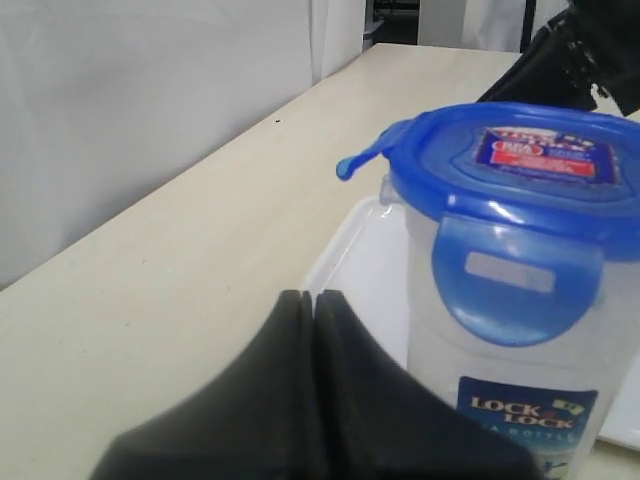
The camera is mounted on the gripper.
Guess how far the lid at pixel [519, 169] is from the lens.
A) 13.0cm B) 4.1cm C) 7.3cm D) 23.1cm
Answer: A
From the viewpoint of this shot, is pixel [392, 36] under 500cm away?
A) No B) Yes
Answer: B
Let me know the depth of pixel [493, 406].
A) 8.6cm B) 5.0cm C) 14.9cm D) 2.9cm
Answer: C
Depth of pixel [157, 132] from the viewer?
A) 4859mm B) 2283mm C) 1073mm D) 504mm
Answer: D
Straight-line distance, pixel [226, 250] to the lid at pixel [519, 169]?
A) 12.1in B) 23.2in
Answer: A
